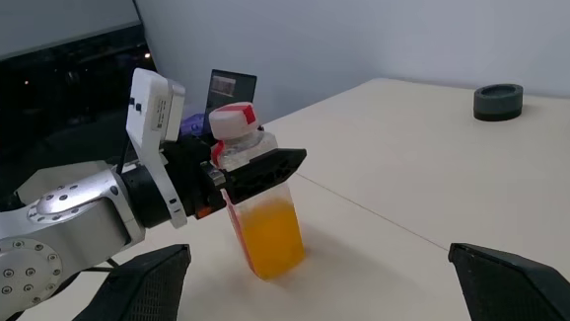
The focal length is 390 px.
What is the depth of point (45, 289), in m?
0.256
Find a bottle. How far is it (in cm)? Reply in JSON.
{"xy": [264, 221], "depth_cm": 34.7}
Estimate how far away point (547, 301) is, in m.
0.066
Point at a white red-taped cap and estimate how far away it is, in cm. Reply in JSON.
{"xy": [232, 120], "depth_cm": 28.7}
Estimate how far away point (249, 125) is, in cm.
29.5
